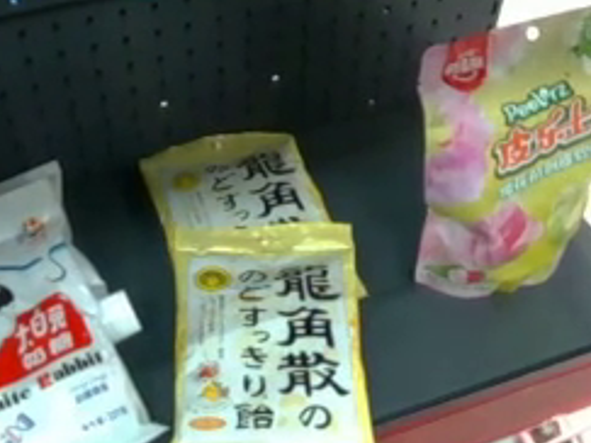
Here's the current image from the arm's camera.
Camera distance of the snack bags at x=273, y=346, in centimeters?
53.8

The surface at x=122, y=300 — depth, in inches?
21.9

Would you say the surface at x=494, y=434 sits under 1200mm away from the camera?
yes

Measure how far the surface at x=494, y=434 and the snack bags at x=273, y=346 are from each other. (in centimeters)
17.1

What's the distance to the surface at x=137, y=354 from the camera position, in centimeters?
55.0

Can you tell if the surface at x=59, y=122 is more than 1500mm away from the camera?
no

